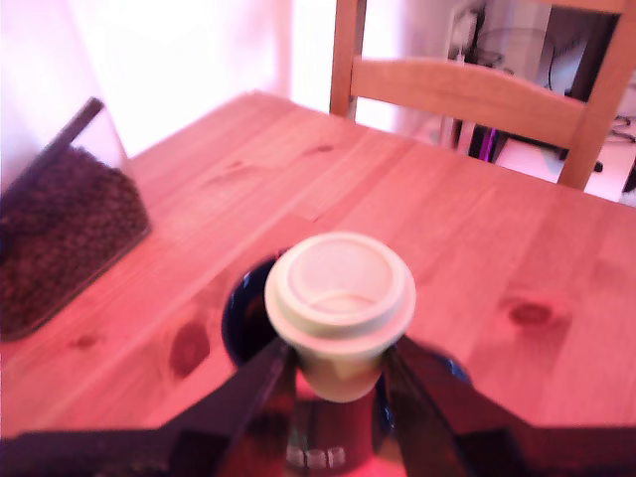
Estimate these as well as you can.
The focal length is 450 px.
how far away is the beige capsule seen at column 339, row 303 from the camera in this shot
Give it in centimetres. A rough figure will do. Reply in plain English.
The beige capsule seen at column 339, row 303 lies at roughly 10 centimetres from the camera.
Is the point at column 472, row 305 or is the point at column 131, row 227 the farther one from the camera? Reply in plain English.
Depth comparison of the point at column 472, row 305 and the point at column 131, row 227: the farther is the point at column 131, row 227.
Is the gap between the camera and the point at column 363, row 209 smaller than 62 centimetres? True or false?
true
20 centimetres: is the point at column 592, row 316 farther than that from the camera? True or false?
true
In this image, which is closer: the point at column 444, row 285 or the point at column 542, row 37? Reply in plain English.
Of the point at column 444, row 285 and the point at column 542, row 37, the shallower in depth is the point at column 444, row 285.
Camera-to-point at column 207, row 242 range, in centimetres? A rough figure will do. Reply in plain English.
The point at column 207, row 242 sits 37 centimetres from the camera.
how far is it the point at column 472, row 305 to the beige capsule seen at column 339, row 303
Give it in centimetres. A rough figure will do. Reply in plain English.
As the crow flies, the point at column 472, row 305 to the beige capsule seen at column 339, row 303 is 24 centimetres.
